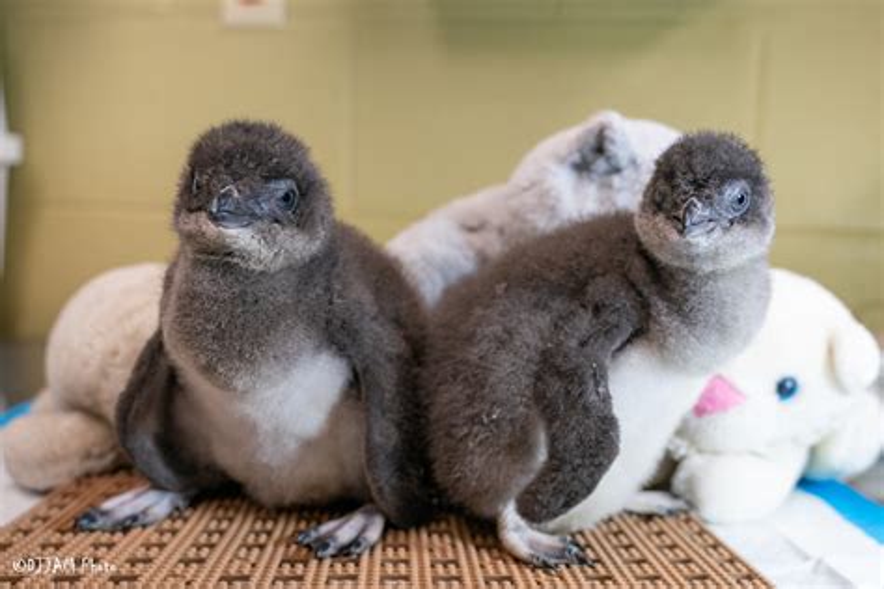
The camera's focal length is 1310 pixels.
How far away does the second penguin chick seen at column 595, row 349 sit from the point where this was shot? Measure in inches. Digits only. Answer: 25.8
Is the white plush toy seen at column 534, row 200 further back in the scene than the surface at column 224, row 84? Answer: No
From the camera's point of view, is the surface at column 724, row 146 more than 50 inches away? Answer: No
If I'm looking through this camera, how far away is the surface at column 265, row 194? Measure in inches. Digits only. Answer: 25.0
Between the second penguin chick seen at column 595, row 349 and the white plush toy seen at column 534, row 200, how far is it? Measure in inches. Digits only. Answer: 7.2
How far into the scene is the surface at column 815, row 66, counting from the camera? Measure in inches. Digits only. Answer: 37.5
